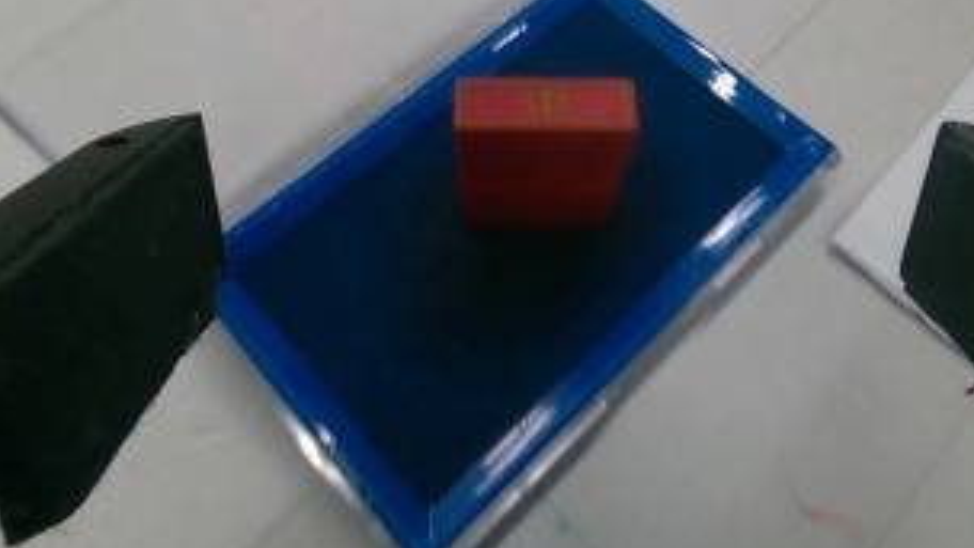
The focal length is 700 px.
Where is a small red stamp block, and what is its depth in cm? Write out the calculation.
Position in the image: (546, 129)
Opposite edges: (459, 152), (629, 152)
Size in the image = 629 - 459 = 170 px
True size ≈ 3.1 cm
Depth = focal length · true size / size in the image = 700 · 3.1 / 170 = 12.8 cm
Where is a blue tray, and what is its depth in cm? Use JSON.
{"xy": [437, 334], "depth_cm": 14.8}
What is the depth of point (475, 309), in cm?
15.1
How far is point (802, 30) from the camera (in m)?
0.20
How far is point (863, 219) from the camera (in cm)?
17.5
